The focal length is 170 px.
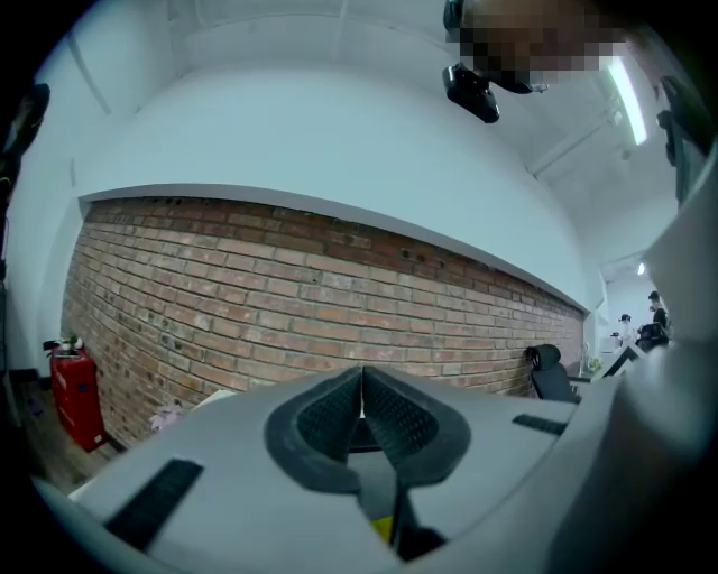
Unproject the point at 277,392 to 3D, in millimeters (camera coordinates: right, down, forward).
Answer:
(-40, 52, 69)

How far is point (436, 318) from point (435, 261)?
0.821ft

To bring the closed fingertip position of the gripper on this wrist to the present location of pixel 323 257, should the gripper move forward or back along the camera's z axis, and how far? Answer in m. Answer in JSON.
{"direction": "forward", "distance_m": 0.489}

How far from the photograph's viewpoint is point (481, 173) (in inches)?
30.66

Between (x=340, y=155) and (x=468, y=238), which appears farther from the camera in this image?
(x=468, y=238)

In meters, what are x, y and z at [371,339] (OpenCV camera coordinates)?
(0.042, 0.189, 0.581)

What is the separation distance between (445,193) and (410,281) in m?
0.422

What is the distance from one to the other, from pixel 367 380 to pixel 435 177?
83.4cm

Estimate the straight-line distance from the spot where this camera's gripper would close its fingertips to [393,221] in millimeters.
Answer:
540

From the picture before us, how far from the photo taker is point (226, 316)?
1.574ft

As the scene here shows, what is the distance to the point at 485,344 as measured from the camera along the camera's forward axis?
0.699 meters

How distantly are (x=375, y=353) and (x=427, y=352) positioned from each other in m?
0.222

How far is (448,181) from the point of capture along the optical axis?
660mm

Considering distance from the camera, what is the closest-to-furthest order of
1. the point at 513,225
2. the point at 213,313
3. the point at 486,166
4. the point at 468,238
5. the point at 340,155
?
the point at 213,313 < the point at 340,155 < the point at 468,238 < the point at 513,225 < the point at 486,166

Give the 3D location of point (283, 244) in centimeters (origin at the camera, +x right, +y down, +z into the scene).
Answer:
(-27.8, -14.8, 57.3)

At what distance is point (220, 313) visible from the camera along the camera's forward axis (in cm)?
47.7

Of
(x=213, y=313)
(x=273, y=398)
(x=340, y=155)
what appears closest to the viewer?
(x=273, y=398)

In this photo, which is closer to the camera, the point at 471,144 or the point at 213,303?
the point at 213,303

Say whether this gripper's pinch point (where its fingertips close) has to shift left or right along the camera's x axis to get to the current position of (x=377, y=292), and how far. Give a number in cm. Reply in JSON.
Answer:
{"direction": "right", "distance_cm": 5.6}

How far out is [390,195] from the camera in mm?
553

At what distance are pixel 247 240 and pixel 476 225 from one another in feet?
3.077

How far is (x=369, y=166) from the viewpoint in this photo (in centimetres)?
56.1

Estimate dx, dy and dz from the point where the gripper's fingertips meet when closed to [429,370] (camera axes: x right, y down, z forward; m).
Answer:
(0.267, 0.286, 0.497)

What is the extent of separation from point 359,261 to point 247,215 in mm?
476

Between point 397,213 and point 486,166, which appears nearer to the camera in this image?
point 397,213

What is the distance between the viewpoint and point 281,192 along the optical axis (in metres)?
0.472

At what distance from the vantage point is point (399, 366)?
585 millimetres
